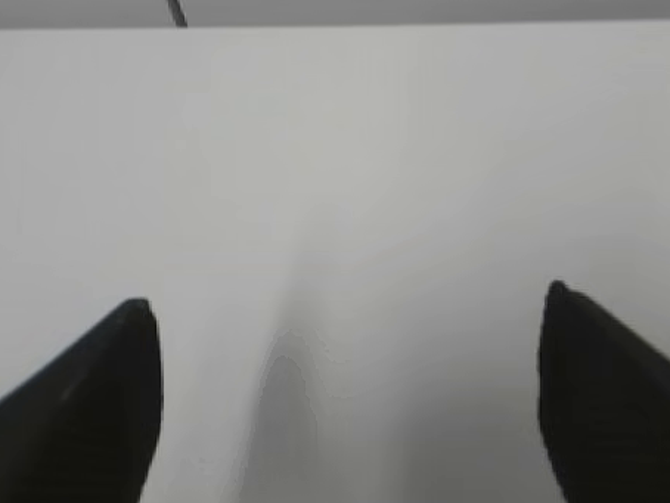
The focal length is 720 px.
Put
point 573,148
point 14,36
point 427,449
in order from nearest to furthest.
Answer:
point 427,449 → point 573,148 → point 14,36

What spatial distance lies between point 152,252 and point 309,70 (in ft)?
0.28

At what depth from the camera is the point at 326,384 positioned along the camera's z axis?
0.18 metres

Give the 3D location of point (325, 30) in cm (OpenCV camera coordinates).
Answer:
(-0.4, -8.3, 26.4)

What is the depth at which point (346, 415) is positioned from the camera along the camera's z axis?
0.18 meters

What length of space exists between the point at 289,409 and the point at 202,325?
35 millimetres

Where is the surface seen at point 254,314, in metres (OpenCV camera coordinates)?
(-0.022, 0.017, 0.200)

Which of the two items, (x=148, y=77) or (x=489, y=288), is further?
(x=148, y=77)

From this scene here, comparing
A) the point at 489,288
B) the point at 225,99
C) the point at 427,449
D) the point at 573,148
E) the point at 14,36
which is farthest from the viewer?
the point at 14,36

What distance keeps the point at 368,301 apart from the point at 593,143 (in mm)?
85

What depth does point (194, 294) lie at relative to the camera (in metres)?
0.21

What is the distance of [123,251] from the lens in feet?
0.72

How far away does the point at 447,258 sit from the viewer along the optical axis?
0.655 feet

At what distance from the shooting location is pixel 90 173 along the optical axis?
23.9 cm

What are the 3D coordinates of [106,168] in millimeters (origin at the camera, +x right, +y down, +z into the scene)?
(-75, -27, 239)

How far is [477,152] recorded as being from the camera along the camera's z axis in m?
0.22

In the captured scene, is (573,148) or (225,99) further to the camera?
(225,99)

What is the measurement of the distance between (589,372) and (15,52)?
0.26 metres

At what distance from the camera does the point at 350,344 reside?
19.0 cm

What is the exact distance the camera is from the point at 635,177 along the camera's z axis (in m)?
0.20

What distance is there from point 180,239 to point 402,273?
68mm

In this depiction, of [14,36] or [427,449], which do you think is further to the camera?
[14,36]

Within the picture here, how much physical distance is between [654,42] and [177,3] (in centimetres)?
17.7
